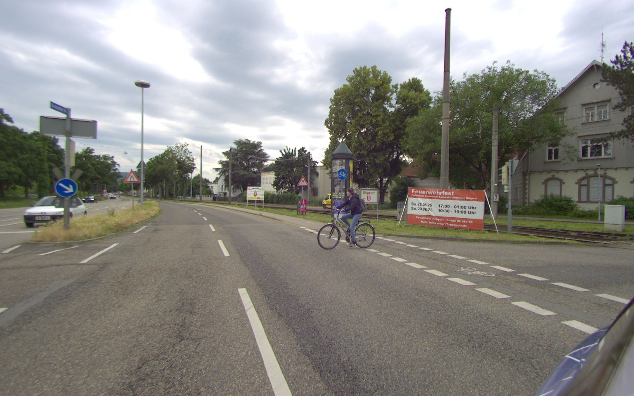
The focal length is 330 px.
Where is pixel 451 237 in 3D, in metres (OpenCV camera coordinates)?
(5.12, 1.54, 12.12)

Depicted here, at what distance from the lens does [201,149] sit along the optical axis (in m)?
64.2

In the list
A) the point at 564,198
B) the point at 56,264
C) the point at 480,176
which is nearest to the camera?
the point at 56,264

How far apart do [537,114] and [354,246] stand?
111 ft

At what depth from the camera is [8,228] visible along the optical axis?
14.7 m

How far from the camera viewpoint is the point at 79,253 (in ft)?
26.8

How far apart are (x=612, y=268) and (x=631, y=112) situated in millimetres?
34379

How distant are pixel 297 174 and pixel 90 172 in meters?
45.5

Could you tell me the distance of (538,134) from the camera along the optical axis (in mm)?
30019

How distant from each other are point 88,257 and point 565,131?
36953mm

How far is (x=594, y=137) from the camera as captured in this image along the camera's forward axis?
108 ft

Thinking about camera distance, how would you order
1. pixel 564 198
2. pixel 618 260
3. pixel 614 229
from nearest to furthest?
pixel 618 260
pixel 614 229
pixel 564 198

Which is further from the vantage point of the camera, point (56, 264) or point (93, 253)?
point (93, 253)

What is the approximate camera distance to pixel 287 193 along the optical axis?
216 ft

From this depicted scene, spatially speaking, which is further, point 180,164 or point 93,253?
point 180,164

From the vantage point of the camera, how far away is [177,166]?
72.1 m

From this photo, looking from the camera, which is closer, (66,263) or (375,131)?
(66,263)

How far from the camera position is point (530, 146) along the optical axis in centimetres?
3719

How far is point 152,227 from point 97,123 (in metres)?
5.37

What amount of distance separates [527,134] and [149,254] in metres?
33.8

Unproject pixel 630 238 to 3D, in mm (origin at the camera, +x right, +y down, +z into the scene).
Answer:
(14221, 1891, 14686)

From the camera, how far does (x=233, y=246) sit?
31.4 ft

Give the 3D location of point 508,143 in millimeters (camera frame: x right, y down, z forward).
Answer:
(18798, -4744, 31545)
